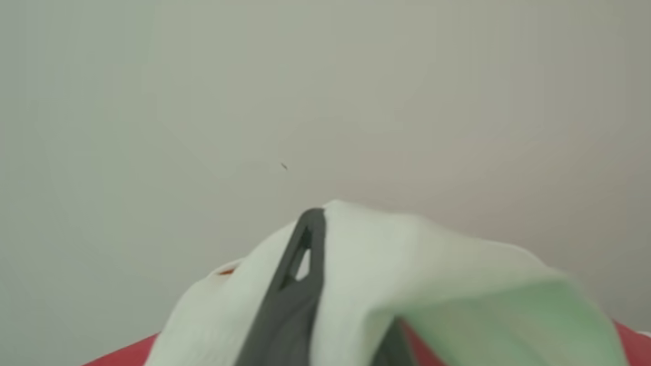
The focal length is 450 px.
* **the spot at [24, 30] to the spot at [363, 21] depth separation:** 0.08 m.
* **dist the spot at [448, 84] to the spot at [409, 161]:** 0.08 m.
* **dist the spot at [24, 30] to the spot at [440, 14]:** 0.41 m.
